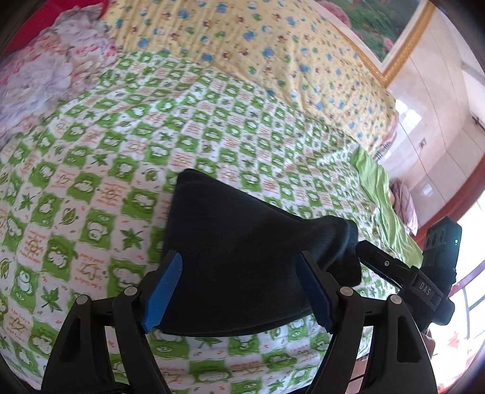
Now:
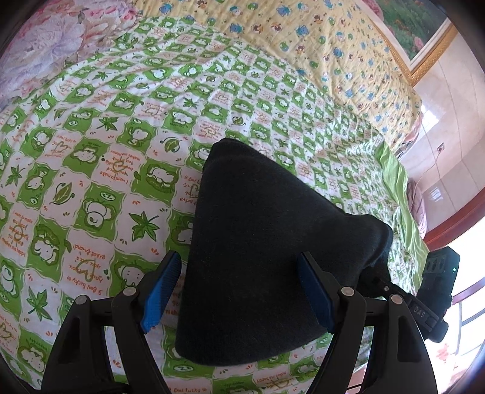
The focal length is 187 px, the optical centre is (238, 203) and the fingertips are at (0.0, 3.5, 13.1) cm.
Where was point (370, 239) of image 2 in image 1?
[321, 238]
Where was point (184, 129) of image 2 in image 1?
[161, 161]
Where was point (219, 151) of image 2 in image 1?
[184, 179]
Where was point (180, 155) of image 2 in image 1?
[158, 183]
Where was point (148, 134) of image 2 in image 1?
[132, 167]
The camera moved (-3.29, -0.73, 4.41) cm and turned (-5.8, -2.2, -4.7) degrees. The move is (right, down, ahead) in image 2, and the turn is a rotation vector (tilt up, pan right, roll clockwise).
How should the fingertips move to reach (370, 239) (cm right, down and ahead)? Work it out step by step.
Same point in image 1: (321, 238)
Lens distortion: too large to triangulate
Depth by eye: about 14.1 cm
Right of the camera: about 12.5 cm
Down from the camera: about 3.4 cm
Offset = (right, down, depth) - fingertips = (12.5, 3.4, 14.1) - (0.0, 3.5, 13.1) = (12.5, -0.1, 1.0) cm
If I closed now, would that point be between the fingertips? no
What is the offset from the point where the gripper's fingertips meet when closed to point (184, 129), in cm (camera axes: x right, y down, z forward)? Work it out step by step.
Same point in image 1: (161, 161)
Lens distortion: too large to triangulate
Depth by eye: about 20.6 cm
Right of the camera: about -6.5 cm
Down from the camera: about -8.9 cm
Offset = (right, down, depth) - fingertips = (-6.5, -8.9, 20.6) - (0.0, 3.5, 13.1) = (-6.5, -12.4, 7.5) cm
If I closed now, would that point be between the fingertips? no
